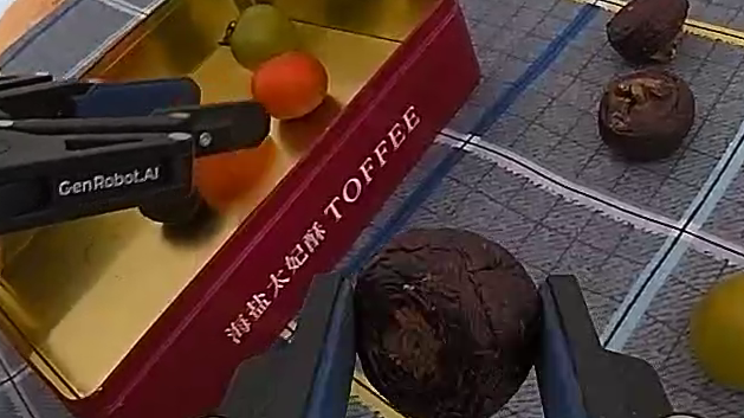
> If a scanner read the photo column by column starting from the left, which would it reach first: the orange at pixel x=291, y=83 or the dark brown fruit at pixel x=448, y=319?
the orange
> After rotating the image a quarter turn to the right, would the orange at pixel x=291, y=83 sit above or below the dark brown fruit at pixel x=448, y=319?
above
